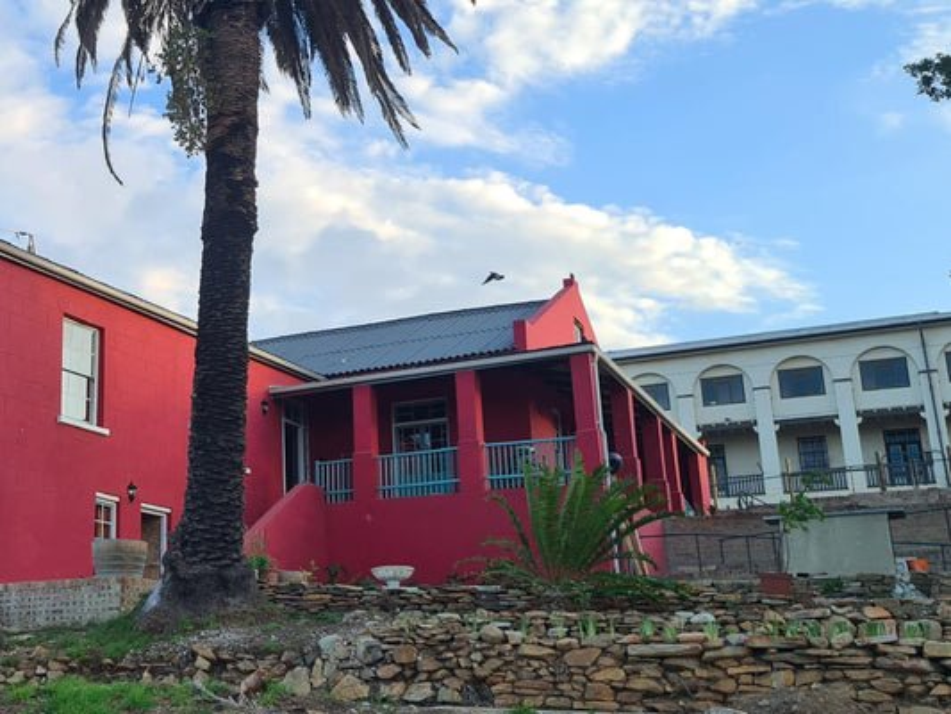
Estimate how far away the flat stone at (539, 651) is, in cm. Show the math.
Edges: (518, 648), (554, 655)
True size ≈ 34.3 cm
Size in pixels = √((554 - 518)² + (655 - 648)²) = 37 px
Focal length ≈ 1040 px
Depth = focal length × true size / size in pixels = 1040 × 34.3 / 37 = 964.1 cm
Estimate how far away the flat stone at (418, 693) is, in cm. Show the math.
Edges: (403, 696), (435, 693)
True size ≈ 29.9 cm
Size in pixels = √((435 - 403)² + (696 - 693)²) = 32 px
Depth = focal length × true size / size in pixels = 1040 × 29.9 / 32 = 971.8 cm
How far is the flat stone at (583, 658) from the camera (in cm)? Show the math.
Edges: (564, 656), (599, 655)
True size ≈ 32.9 cm
Size in pixels = √((599 - 564)² + (656 - 655)²) = 35 px
Depth = focal length × true size / size in pixels = 1040 × 32.9 / 35 = 977.6 cm
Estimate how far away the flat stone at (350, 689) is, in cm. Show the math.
Edges: (331, 688), (369, 688)
True size ≈ 35.4 cm
Size in pixels = 369 - 331 = 38 px
Depth = focal length × true size / size in pixels = 1040 × 35.4 / 38 = 968.8 cm
